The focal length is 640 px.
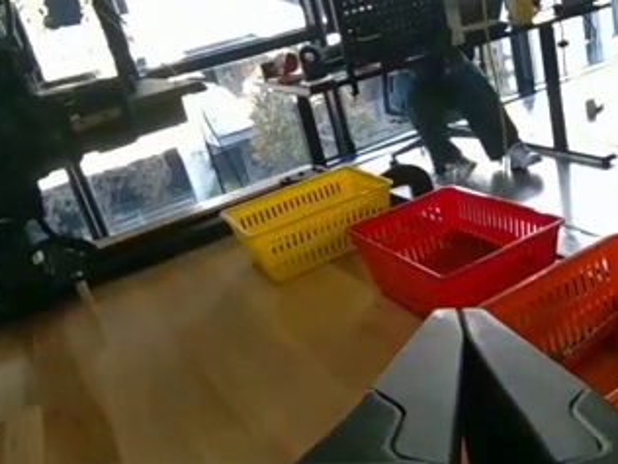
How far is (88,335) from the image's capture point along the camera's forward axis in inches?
24.47

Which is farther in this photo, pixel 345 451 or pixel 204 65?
pixel 204 65

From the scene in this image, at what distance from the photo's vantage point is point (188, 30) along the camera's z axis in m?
3.67

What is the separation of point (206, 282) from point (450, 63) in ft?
7.81

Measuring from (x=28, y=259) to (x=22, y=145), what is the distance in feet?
0.60

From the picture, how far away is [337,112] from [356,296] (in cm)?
332.9

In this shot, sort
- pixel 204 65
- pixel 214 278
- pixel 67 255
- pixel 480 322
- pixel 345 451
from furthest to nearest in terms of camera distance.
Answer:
pixel 204 65 → pixel 67 255 → pixel 214 278 → pixel 480 322 → pixel 345 451

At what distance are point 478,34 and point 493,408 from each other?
9.179 ft

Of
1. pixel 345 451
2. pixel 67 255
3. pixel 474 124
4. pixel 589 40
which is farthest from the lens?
pixel 589 40

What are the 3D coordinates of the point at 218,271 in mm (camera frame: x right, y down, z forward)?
(-91, 40, 681)

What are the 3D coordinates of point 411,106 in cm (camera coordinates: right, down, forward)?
(49.5, -59.8, 298.3)

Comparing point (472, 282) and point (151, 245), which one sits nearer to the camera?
point (472, 282)

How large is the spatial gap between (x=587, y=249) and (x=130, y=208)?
11.968ft

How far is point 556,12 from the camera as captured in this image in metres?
2.81

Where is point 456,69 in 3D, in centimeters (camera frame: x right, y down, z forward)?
(68.5, -75.1, 285.5)

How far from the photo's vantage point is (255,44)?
3754 mm

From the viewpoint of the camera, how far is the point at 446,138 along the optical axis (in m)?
3.15

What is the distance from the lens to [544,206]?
8.973ft

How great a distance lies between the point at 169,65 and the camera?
12.061 ft

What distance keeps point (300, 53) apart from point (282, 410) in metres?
2.32

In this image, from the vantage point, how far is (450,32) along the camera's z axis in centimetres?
251.7

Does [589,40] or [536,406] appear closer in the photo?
[536,406]

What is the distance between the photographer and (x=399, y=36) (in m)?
2.45
